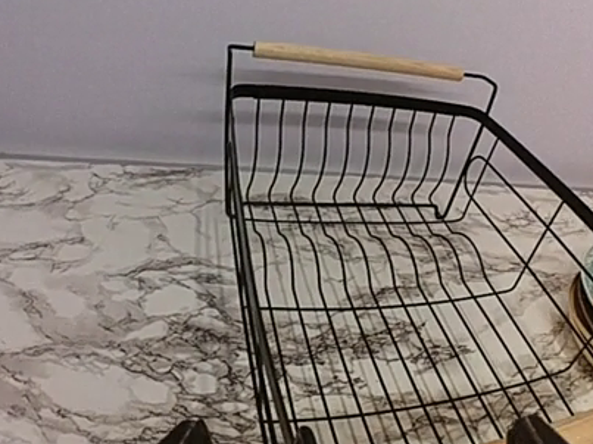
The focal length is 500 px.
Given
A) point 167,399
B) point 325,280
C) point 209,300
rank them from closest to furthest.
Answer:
point 167,399, point 209,300, point 325,280

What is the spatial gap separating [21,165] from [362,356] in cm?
49.4

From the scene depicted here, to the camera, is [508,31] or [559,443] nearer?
[559,443]

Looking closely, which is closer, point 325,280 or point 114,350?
point 114,350

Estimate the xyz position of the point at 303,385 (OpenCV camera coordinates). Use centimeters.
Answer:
(0.4, 13.7, 40.2)

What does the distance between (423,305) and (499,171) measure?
0.38 meters

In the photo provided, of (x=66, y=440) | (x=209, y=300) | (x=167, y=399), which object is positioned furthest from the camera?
(x=209, y=300)

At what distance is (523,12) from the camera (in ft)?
2.00

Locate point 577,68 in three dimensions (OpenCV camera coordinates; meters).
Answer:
(0.444, -0.243, 0.674)

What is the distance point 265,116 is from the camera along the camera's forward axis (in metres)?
0.66

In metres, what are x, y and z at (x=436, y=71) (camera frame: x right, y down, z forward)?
(0.160, -0.174, 0.538)

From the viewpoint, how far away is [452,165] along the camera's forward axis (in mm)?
751

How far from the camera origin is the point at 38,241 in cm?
48.7

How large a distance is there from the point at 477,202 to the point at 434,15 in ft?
0.91

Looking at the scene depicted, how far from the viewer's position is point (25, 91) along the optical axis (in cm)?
58.8

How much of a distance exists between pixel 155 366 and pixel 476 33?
0.58 meters

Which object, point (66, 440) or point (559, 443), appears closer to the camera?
point (559, 443)

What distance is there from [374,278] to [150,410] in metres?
0.27

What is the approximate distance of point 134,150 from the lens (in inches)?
26.00

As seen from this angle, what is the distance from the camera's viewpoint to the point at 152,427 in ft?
1.14

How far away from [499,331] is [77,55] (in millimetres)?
598

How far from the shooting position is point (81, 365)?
0.38 meters

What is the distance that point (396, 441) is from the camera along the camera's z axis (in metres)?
0.36
